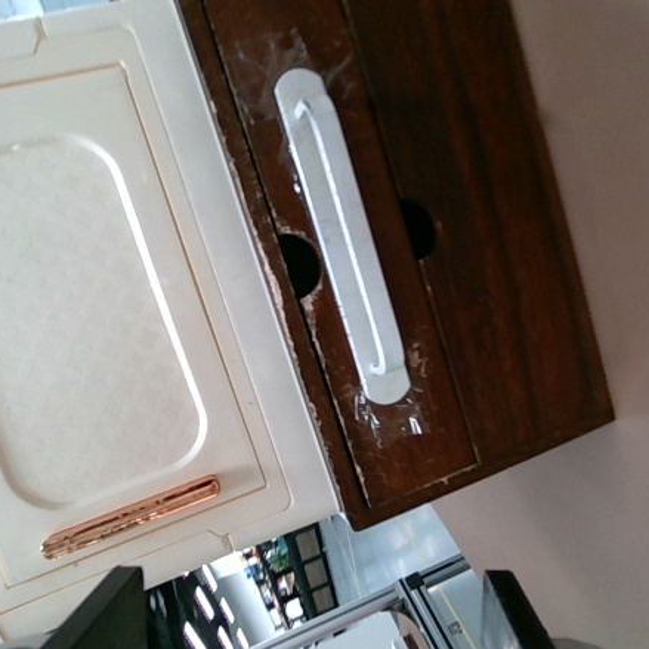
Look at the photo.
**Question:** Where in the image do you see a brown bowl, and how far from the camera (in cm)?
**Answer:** I can't answer that: there isn't a brown bowl in the photo.

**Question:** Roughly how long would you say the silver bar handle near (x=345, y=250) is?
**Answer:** 20.7 cm

